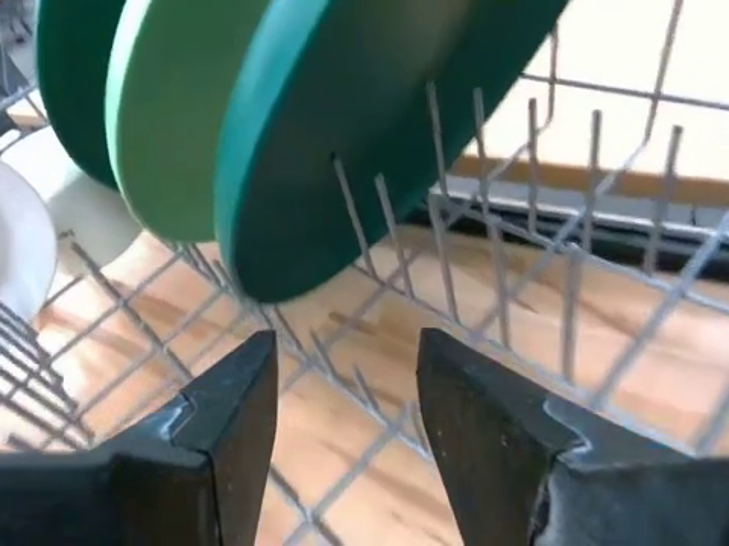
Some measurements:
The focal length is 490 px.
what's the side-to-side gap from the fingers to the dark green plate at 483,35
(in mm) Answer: In the left-right direction, the dark green plate at 483,35 is displaced from the claw by 95 mm to the right.
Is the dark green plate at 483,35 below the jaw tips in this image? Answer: No.
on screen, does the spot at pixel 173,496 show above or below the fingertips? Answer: The spot at pixel 173,496 appears below the fingertips in the photo.
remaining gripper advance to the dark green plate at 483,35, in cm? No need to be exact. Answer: In the pointing direction, the distance still to close between the jaws and the dark green plate at 483,35 is 23 cm.
